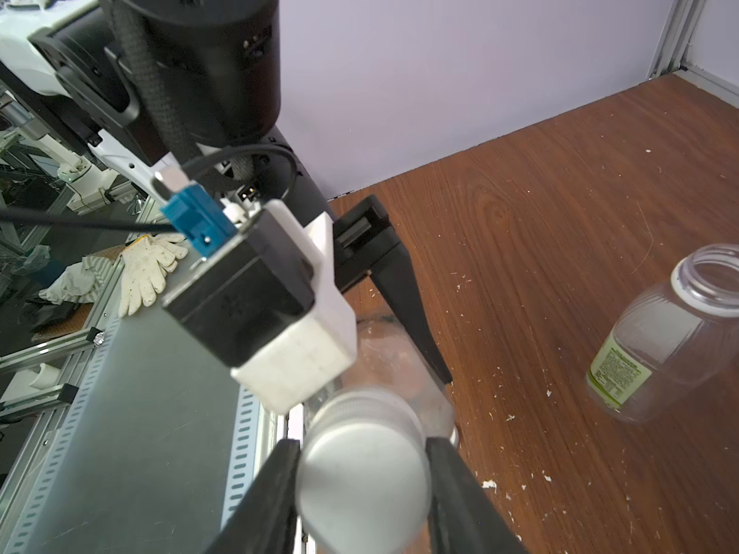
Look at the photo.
how far is the hand from the yellow-green label at the finger tips
Roughly is fine. Use a full sentence. Right now, the yellow-green label is 291 millimeters from the gripper tips.
